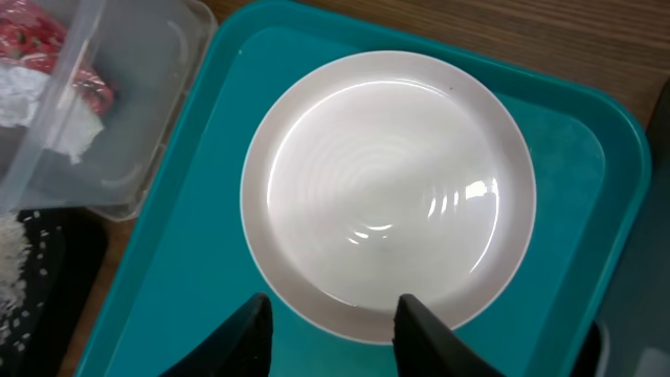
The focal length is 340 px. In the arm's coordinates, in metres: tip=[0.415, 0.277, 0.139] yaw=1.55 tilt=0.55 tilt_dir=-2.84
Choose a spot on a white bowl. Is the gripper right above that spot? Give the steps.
White bowl: at (389, 177)
Where the gripper would land: (372, 255)
Offset right in the image ~ 0.013 m
Offset up in the image ~ 0.053 m
Image right, in the arm's axes = (cos(yaw), sin(yaw)) = (cos(1.55), sin(1.55)) = (0.021, 1.000)
Image up, in the arm's axes = (-sin(yaw), cos(yaw)) = (-1.000, 0.021)
Move = offset right * image right + offset up * image up = 0.013 * (0.021, 1.000) + 0.053 * (-1.000, 0.021) = (-0.053, 0.014) m
Target = tip + move = (0.415, 0.277) + (-0.053, 0.014) = (0.362, 0.291) m
Distance to move = sqrt((-0.053)**2 + 0.014**2) = 0.055 m
Lined up (within 0.02 m)? 0.055 >= 0.02, so no
